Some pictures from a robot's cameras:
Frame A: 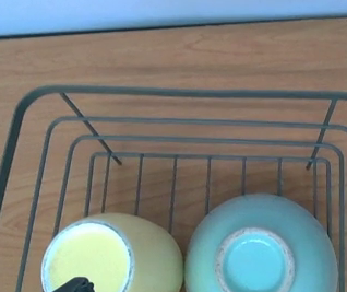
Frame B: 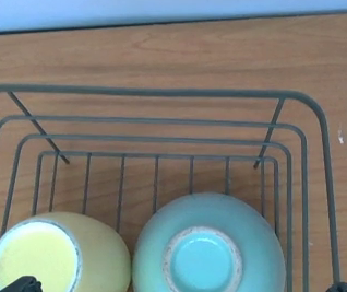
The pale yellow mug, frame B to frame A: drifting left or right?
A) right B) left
A)
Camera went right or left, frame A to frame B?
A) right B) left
A)
